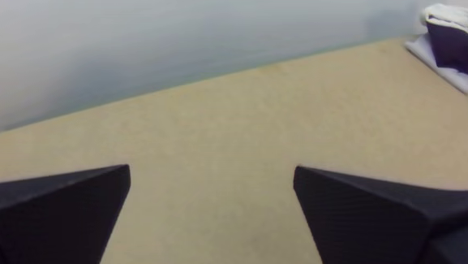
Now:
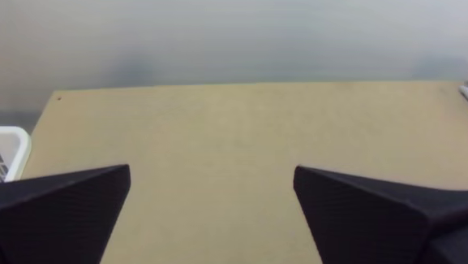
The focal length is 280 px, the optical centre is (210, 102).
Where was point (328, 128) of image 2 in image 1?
[260, 121]
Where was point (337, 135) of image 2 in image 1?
[270, 126]
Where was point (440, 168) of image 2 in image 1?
[392, 139]
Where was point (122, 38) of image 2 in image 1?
[42, 66]
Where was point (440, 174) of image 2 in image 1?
[394, 146]
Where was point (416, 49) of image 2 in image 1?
[352, 12]
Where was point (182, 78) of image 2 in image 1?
[110, 92]
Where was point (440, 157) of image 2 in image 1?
[392, 126]
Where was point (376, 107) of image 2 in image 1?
[312, 85]
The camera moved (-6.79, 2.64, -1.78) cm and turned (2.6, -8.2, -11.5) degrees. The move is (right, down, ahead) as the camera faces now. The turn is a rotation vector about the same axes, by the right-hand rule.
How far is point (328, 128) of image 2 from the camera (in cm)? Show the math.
Match in image 1: (260, 121)
Lens distortion: too large to triangulate
Depth by eye ≈ 43.8 cm
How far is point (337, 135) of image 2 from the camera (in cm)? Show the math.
Match in image 1: (270, 126)
Lens distortion: too large to triangulate
Depth by eye ≈ 42.4 cm
